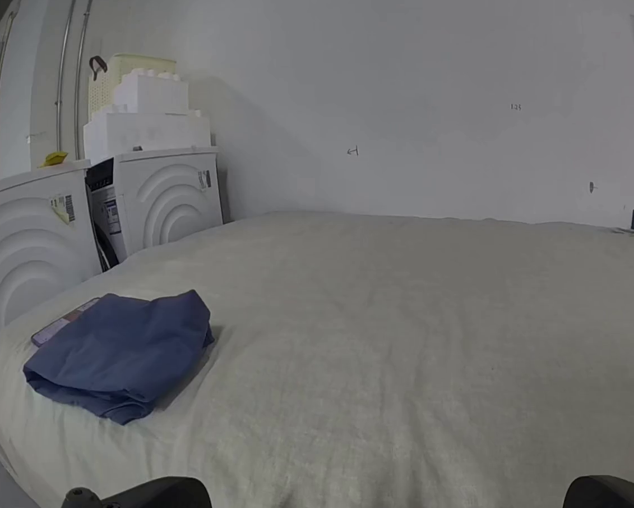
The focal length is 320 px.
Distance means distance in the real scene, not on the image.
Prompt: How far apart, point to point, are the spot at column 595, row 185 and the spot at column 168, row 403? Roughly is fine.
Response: It comes to 146 centimetres.

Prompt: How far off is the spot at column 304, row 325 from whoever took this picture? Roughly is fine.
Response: Maybe 36 centimetres.

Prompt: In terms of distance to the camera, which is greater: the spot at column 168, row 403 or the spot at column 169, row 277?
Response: The spot at column 169, row 277 is further.

